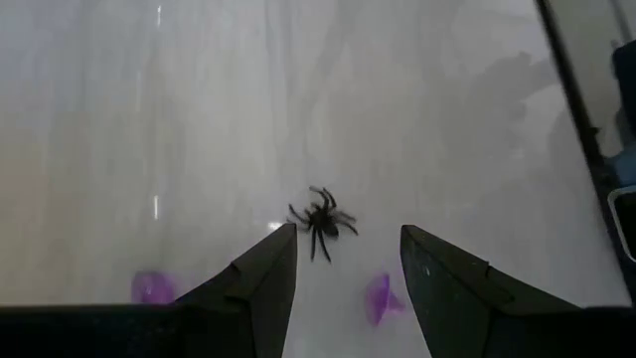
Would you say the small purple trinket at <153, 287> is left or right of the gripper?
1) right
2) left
2

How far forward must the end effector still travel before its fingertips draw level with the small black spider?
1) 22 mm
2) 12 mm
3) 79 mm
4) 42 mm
4

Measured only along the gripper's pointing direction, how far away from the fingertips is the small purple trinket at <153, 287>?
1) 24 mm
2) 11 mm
2

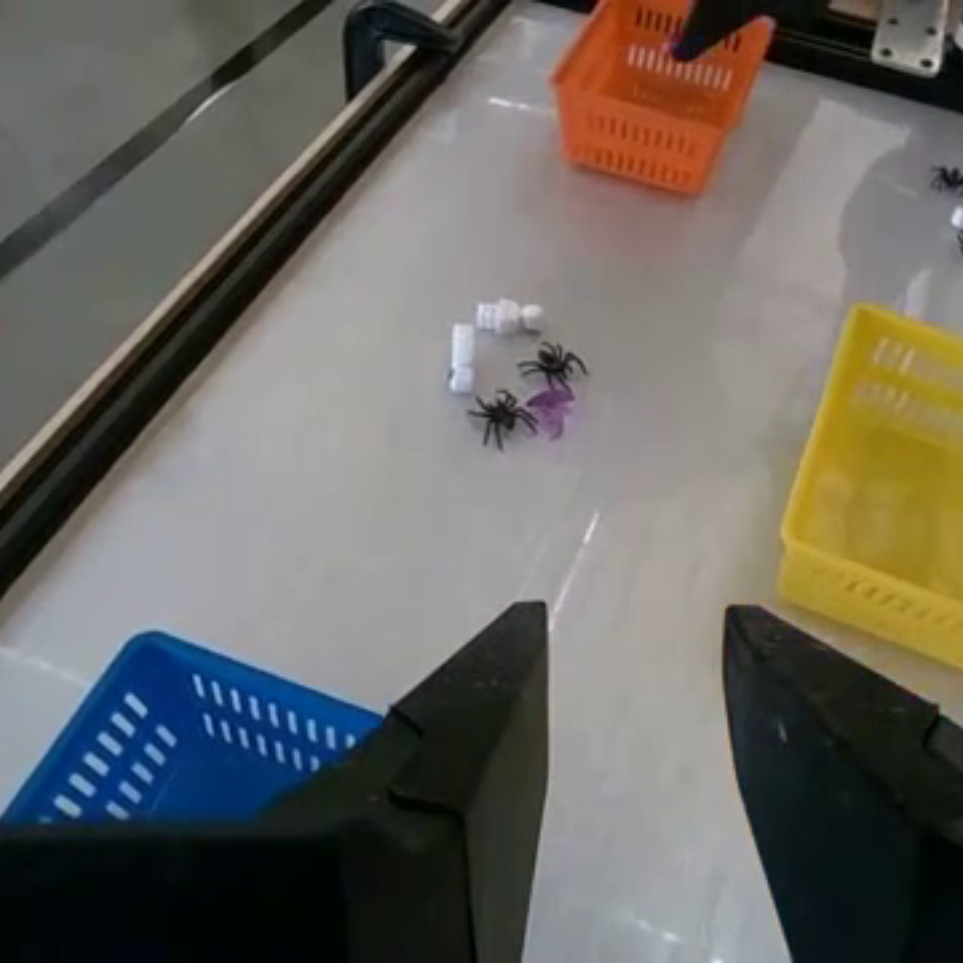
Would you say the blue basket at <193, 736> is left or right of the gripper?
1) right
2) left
2

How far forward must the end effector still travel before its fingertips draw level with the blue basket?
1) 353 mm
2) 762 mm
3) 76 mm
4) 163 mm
4

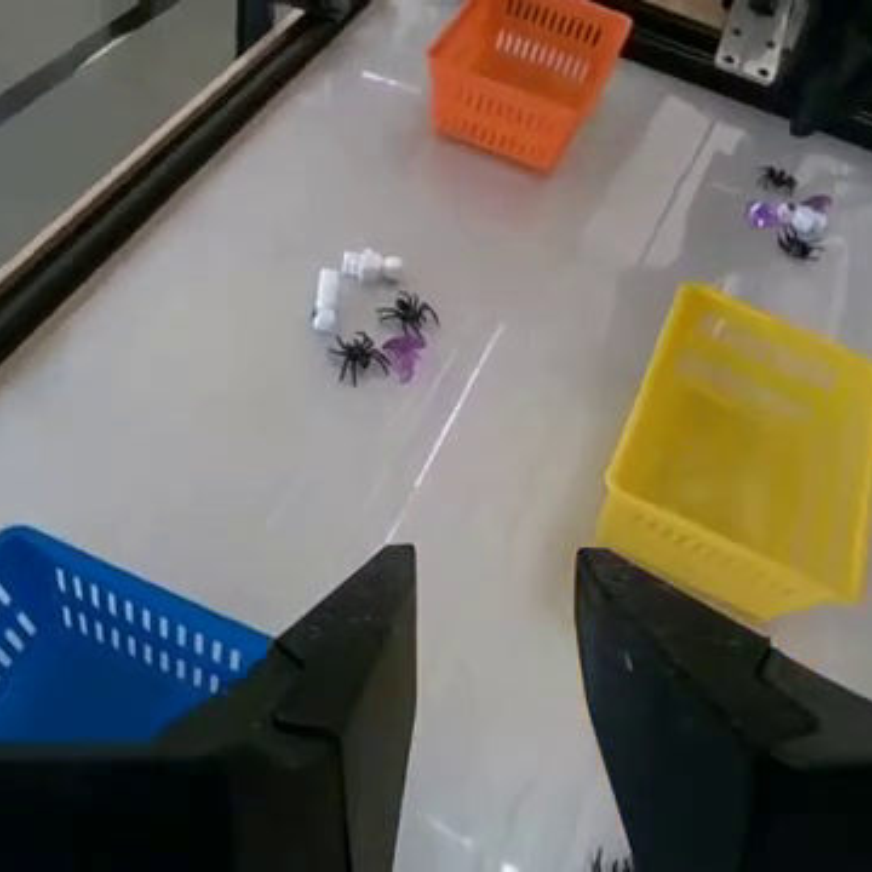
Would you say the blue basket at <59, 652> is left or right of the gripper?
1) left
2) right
1

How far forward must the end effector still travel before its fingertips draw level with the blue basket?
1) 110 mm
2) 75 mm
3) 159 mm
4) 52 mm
3

